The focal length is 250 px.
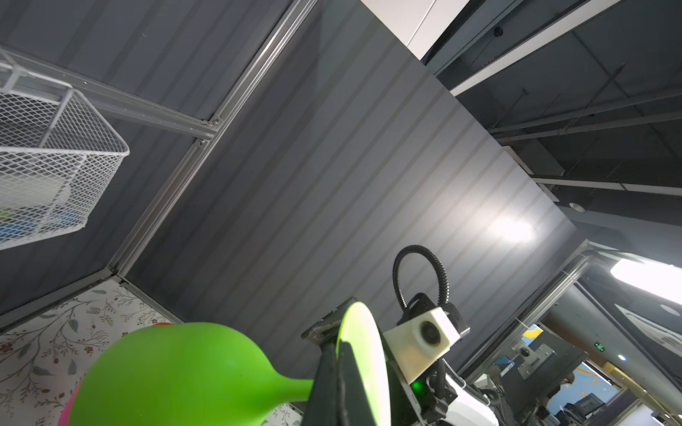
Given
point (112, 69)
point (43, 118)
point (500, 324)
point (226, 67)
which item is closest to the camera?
point (43, 118)

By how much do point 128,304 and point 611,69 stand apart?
3643mm

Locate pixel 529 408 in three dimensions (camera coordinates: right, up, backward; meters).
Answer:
(0.476, -0.462, -0.636)

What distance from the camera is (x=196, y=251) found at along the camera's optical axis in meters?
0.715

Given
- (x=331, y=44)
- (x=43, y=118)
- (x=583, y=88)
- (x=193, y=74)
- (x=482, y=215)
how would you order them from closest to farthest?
(x=43, y=118), (x=193, y=74), (x=331, y=44), (x=482, y=215), (x=583, y=88)

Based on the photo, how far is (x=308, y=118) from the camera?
0.667 metres

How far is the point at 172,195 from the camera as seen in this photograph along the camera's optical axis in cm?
66.3

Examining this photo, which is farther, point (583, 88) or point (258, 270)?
point (583, 88)

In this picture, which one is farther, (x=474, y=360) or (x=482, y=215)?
(x=474, y=360)

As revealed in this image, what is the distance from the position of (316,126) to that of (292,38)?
0.691 feet

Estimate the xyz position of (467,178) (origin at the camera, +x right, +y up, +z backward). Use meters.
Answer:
(0.352, 0.090, -0.706)

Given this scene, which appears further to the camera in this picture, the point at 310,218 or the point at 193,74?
the point at 310,218

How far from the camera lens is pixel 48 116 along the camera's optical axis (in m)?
0.273

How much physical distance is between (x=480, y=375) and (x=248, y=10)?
3.593 feet

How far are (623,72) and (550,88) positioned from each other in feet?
2.134

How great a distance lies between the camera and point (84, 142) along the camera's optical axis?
0.933 ft

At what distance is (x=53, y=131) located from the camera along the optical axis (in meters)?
0.282

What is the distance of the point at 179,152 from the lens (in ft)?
2.024

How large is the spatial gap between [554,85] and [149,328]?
3.828m

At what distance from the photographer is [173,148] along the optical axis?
0.581 m

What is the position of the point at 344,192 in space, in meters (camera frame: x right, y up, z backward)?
(0.008, 0.053, -0.701)

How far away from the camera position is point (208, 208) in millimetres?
697

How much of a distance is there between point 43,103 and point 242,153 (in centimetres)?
41.7
